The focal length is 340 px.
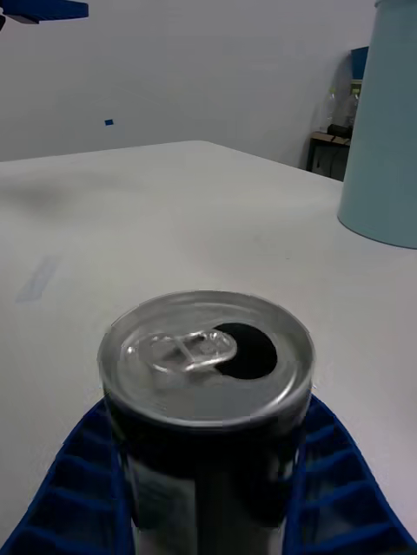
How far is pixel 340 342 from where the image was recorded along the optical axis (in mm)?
237

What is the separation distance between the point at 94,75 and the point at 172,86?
29.7 centimetres

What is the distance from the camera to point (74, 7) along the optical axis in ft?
1.224

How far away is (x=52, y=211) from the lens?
45.7 centimetres

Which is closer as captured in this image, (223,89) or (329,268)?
(329,268)

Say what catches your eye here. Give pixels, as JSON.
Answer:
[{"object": "aluminum can", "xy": [209, 364]}]

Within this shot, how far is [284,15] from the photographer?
1.405m

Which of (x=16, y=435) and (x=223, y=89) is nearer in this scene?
(x=16, y=435)

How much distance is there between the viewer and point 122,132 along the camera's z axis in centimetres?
128.2

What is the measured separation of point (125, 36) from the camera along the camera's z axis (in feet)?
3.753

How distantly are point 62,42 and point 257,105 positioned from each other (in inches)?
32.86

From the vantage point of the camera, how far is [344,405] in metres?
0.193

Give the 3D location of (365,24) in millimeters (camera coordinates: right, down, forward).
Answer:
(784, -1252, 1649)

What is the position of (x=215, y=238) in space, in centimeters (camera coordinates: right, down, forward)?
(1.2, -4.6, 38.2)

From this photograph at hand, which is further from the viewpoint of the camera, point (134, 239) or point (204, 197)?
point (204, 197)

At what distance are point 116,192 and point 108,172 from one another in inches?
5.04

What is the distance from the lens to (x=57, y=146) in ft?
3.918

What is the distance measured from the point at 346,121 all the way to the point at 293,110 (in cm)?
32.2
